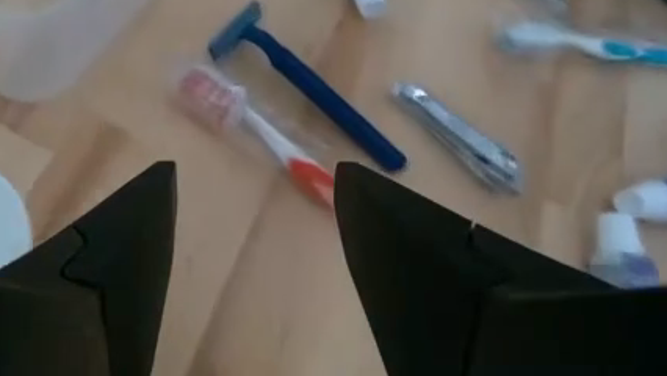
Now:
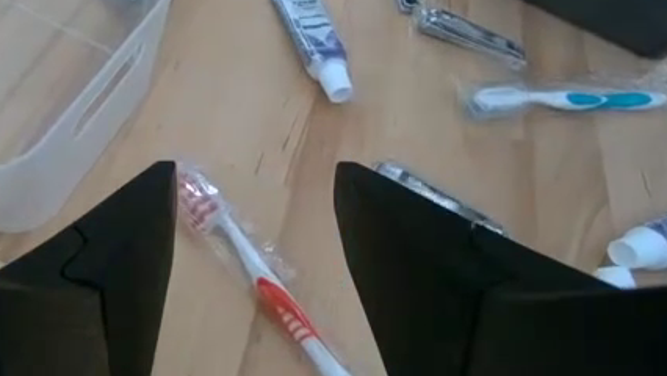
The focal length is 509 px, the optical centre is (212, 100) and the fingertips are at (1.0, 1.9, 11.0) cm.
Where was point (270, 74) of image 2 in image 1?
out of view
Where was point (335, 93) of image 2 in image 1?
[367, 7]
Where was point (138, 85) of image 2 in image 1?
out of view
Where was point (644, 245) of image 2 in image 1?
[653, 197]
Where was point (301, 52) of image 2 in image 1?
out of view
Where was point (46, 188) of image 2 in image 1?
[61, 59]
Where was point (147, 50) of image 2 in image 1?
out of view
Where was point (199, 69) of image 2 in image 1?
out of view
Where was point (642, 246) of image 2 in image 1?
[651, 198]
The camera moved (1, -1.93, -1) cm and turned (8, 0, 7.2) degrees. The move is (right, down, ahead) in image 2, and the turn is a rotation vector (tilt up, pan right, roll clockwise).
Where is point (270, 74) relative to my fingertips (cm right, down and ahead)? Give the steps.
Same point in image 1: out of view, so can't triangulate
Depth by eye ≈ 31.6 cm
Right of the camera = (x - centre x) × depth / focal length = (270 - 212) × 31.6 / 509 = 3.6 cm
Down from the camera = (y - centre y) × depth / focal length = (74 - 100) × 31.6 / 509 = -1.6 cm
Offset = (right, down, depth) - fingertips = (3.6, -1.6, 31.6) - (1.0, 1.9, 11.0) = (2.6, -3.5, 20.6) cm
Would closing now pinch that exact spot? no
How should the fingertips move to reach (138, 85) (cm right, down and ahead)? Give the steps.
Same point in image 1: out of view, so can't triangulate
Depth by eye ≈ 27.2 cm
Right of the camera = (x - centre x) × depth / focal length = (138 - 212) × 27.2 / 509 = -4.0 cm
Down from the camera = (y - centre y) × depth / focal length = (85 - 100) × 27.2 / 509 = -0.8 cm
Offset = (right, down, depth) - fingertips = (-4.0, -0.8, 27.2) - (1.0, 1.9, 11.0) = (-5.0, -2.7, 16.2) cm
Would closing now pinch that exact spot? no
